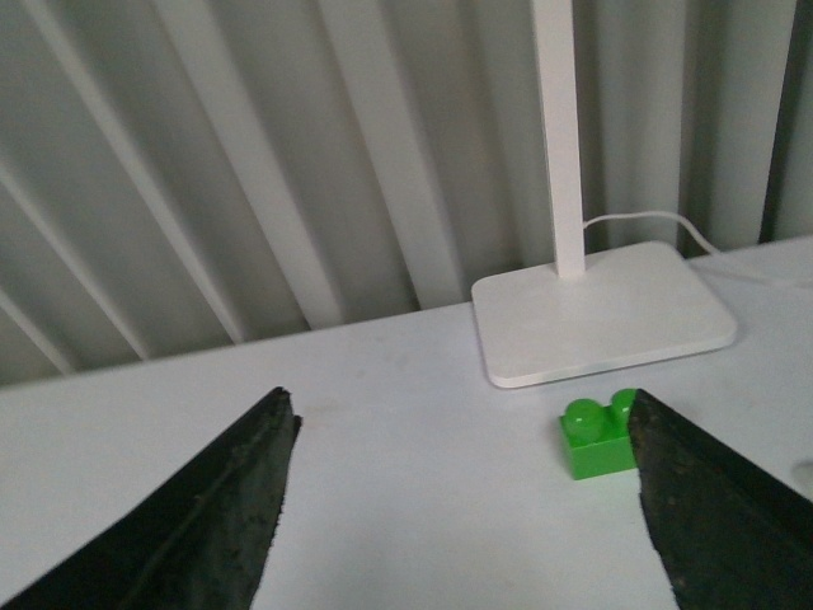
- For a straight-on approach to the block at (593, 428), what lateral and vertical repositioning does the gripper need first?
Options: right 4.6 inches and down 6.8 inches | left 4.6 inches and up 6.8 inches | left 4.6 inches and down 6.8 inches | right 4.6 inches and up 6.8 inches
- right 4.6 inches and down 6.8 inches
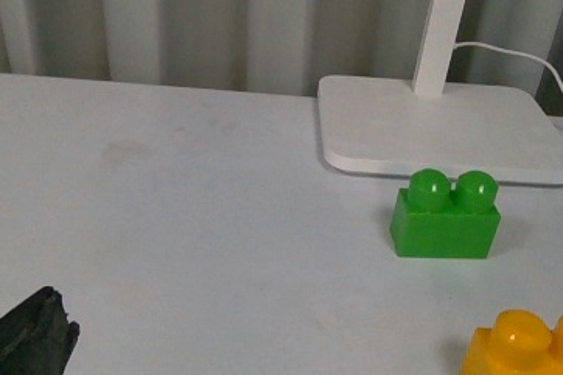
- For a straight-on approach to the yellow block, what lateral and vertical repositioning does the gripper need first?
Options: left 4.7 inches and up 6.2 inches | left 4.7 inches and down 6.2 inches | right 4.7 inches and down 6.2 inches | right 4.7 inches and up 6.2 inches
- right 4.7 inches and down 6.2 inches
